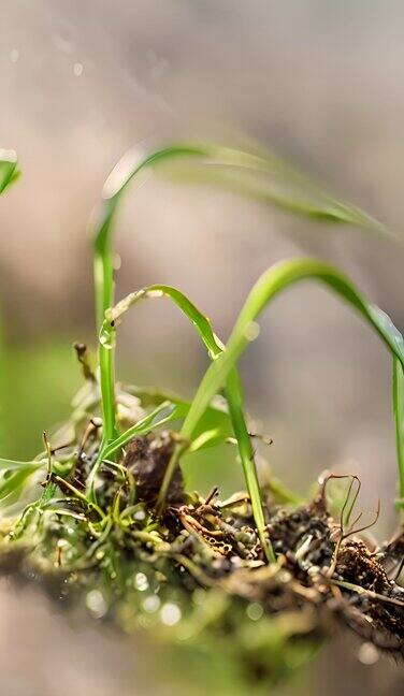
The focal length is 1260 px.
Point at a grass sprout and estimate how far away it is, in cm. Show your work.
Pixel: (229, 390)
Endpoints: (149, 287), (274, 560)
Span in pixels = √((274 − 149)² + (560 − 287)²) = 300 px
Real span ≈ 4.0 cm
Distance from the camera = focal length × real span ÷ span in pixels = 1260 × 4.0 ÷ 300 = 16.8 cm
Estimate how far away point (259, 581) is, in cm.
14.7
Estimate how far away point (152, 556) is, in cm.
15.9
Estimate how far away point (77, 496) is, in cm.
16.9
